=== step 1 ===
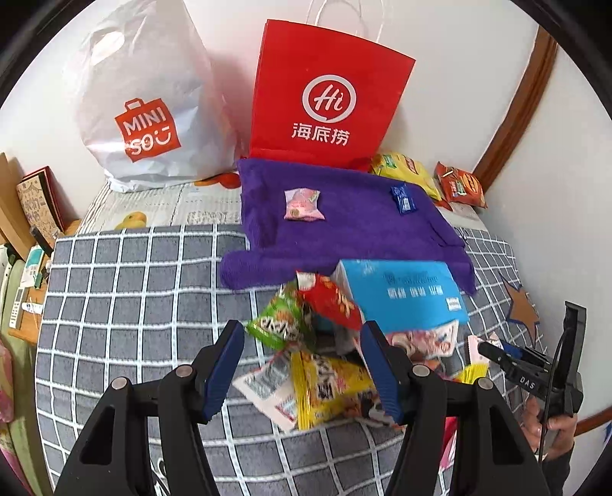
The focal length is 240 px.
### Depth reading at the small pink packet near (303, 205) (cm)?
32.0

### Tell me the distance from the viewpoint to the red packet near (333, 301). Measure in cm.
18.5

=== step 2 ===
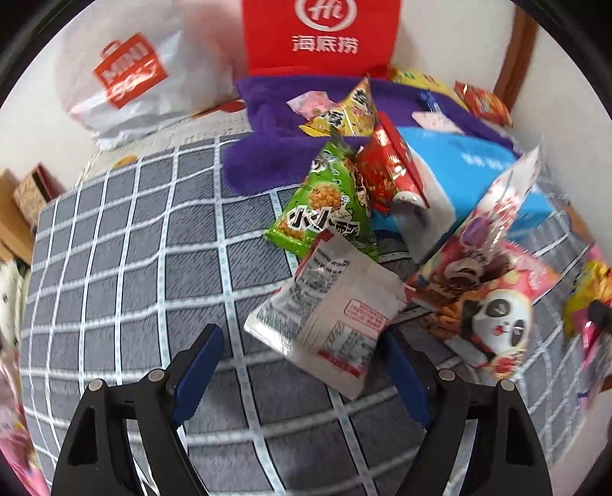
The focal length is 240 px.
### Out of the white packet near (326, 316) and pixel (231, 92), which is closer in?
white packet near (326, 316)

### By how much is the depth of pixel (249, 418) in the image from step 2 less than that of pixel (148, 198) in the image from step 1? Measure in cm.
21.1

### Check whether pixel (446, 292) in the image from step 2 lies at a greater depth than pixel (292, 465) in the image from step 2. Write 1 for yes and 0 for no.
1

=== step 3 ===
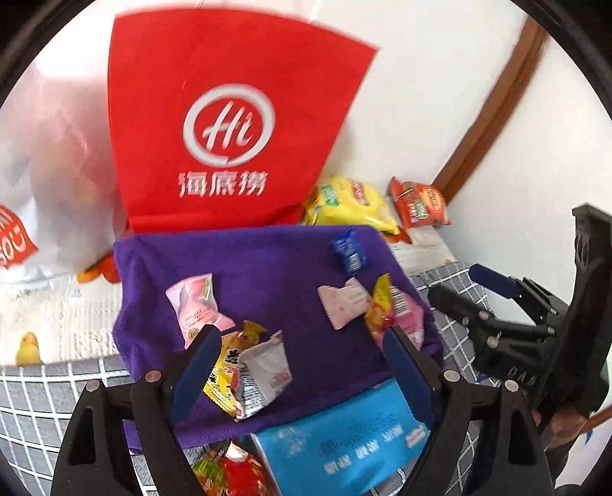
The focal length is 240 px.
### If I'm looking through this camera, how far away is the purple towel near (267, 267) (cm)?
28.5

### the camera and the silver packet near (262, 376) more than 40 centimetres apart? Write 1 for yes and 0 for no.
0

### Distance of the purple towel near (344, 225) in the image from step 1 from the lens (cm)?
34.3

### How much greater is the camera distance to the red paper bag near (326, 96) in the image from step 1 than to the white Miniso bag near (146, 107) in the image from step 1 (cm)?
8.5

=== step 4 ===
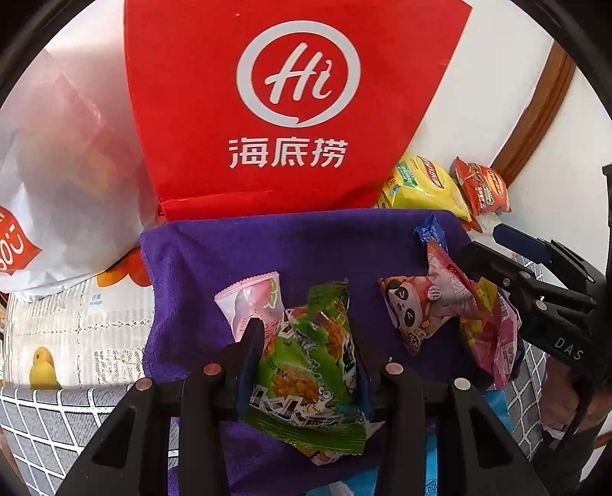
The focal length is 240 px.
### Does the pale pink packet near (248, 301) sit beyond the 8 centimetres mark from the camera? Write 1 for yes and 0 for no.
1

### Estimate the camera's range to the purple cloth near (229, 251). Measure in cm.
19.1

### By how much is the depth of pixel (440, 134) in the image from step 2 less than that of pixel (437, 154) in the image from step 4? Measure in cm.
22.4

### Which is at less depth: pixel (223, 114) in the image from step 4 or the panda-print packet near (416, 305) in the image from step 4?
pixel (223, 114) in the image from step 4

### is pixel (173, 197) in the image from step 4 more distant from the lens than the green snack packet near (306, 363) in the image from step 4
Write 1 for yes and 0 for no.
1

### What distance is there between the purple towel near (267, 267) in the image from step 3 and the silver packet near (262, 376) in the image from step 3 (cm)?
14.5

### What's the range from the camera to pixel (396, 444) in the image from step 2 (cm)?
8.7

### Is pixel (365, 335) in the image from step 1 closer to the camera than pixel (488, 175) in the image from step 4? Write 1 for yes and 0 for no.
1

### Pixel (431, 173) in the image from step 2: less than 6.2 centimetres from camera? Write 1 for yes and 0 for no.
0

